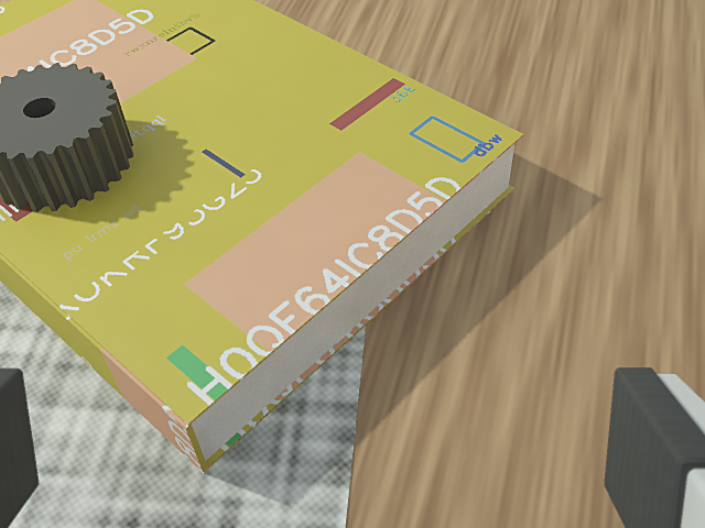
The camera is separated from the gear @ 49,136 by 25 centimeters.
Seen from the camera, the book @ 212,200 lies at a depth of 26 centimeters.
Given the spot at pixel 631,262 and the spot at pixel 58,52, the farther one from the lens is the spot at pixel 58,52.
By my estimate, the spot at pixel 619,299 is 26 centimeters from the camera.
The camera sees the spot at pixel 123,474 at a depth of 23 centimeters.
